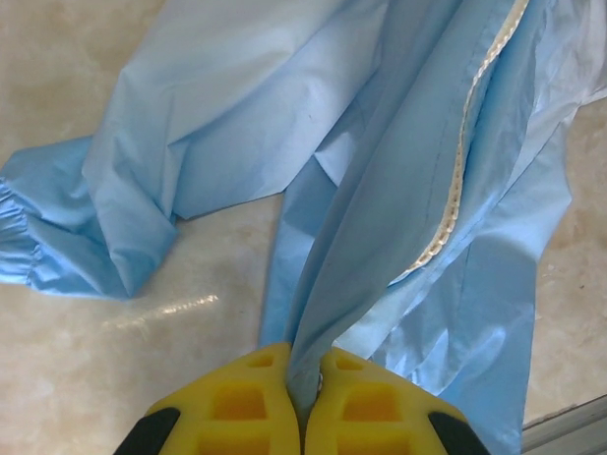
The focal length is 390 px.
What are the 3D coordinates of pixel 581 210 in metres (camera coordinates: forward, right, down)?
(0.445, 0.322, -0.019)

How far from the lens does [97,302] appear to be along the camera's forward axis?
0.337m

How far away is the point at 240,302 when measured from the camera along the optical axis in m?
0.359

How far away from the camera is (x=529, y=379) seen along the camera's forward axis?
0.400m

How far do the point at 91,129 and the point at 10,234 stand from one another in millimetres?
116

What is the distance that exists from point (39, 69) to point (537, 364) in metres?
0.576

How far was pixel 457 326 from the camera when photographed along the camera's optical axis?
370 millimetres

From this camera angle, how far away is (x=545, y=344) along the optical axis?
410mm

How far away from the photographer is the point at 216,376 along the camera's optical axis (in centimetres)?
7.5

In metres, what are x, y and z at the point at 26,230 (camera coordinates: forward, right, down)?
(0.319, -0.233, 0.002)

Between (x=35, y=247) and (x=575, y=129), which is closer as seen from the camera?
(x=35, y=247)

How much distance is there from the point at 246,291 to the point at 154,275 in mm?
84

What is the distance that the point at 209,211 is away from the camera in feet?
1.199

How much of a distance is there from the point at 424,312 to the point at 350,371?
30.7 centimetres

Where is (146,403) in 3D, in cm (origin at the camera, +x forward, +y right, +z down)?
(33.1, -13.6, 15.2)

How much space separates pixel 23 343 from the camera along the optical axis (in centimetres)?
32.1

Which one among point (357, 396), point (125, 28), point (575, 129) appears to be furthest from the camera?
point (575, 129)

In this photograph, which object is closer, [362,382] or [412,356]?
[362,382]

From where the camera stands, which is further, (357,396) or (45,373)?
(45,373)

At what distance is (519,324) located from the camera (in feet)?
1.268

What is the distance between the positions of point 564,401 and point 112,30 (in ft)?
1.957

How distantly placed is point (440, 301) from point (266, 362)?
0.320m

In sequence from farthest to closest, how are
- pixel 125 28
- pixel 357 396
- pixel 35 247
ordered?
pixel 125 28 → pixel 35 247 → pixel 357 396
